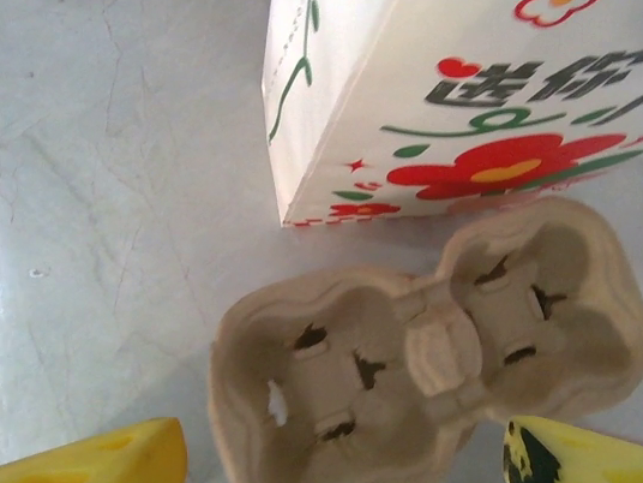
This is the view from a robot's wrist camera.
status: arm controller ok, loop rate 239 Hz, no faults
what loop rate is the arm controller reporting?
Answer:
The arm controller is reporting a loop rate of 239 Hz.
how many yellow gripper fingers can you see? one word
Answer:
Two
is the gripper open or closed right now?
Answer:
It's open
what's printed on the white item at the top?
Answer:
It has red flowers, green stems and leaves, and dark Chinese characters with a red heart.
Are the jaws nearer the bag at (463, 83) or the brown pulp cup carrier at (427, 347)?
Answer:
The bag
